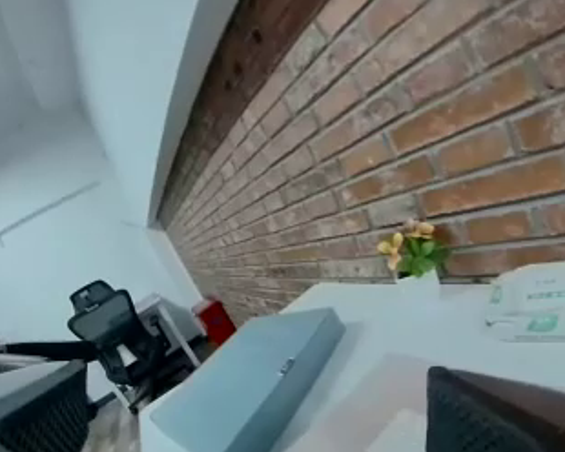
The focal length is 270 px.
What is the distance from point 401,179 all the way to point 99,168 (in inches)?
120.59

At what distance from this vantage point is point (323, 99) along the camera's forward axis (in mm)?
514

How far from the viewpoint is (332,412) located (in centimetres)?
25.8

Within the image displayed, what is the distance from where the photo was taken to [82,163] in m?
2.486

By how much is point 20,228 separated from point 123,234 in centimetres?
110.7

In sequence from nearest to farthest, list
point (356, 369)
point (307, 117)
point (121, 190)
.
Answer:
point (356, 369), point (307, 117), point (121, 190)

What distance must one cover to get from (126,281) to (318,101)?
279.5 centimetres

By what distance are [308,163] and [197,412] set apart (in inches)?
21.45

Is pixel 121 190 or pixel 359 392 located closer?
pixel 359 392

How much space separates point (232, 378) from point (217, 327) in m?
1.856

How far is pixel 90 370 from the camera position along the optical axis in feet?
7.304

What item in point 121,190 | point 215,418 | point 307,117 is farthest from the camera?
point 121,190

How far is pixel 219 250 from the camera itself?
148.3cm

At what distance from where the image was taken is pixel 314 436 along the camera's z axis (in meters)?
0.236

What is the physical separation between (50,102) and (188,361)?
3.045 meters

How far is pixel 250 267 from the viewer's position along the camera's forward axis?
1221 mm

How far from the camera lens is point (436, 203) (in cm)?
43.4

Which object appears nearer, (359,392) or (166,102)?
(359,392)

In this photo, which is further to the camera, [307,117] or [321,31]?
[307,117]

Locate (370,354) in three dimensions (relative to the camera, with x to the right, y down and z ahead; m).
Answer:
(0.144, 0.203, 0.409)

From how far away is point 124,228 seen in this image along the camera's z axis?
263.9 centimetres

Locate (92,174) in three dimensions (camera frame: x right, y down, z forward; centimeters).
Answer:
(-201.7, -58.2, 252.6)

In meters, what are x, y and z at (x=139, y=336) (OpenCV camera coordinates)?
(-1.077, 0.838, 1.827)
